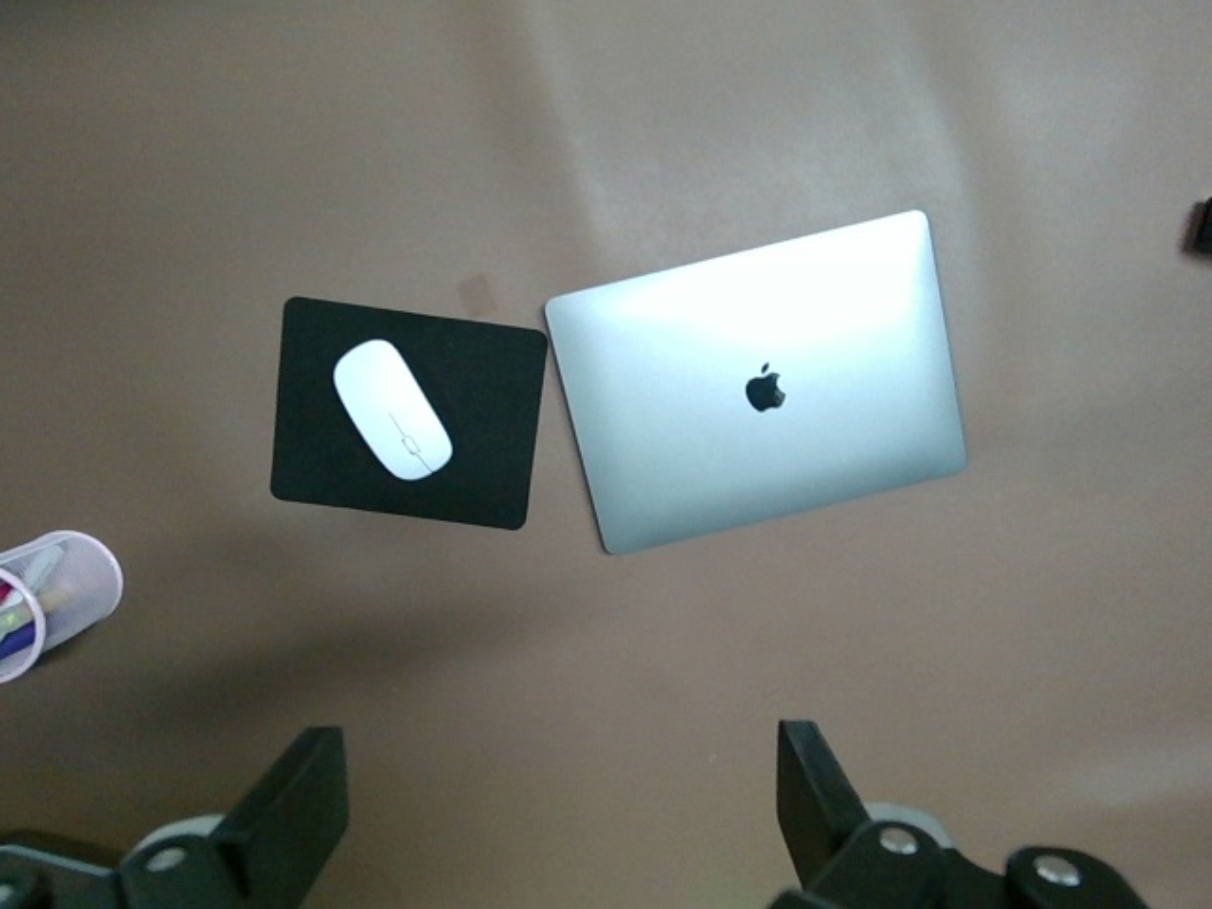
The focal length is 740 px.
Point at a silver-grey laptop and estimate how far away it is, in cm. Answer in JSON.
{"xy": [764, 383], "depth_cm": 57.9}
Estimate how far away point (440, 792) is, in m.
0.634
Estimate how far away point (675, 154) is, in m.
0.556
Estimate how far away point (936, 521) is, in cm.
60.6
